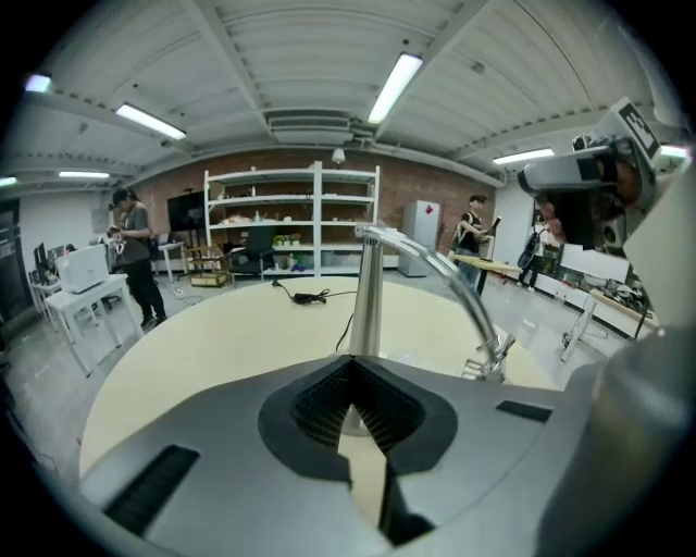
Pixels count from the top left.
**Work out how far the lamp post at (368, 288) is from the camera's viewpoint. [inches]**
It's roughly 6.1 inches from the lens.

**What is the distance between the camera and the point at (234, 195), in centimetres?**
Estimated at 261.6 centimetres.

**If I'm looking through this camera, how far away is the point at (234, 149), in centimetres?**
Somewhere near 228.7 centimetres.

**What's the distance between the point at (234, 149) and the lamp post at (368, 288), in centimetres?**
Straight line: 396.9 centimetres.

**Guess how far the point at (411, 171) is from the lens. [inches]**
Roughly 121.2 inches.

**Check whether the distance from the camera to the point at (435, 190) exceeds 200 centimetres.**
Yes

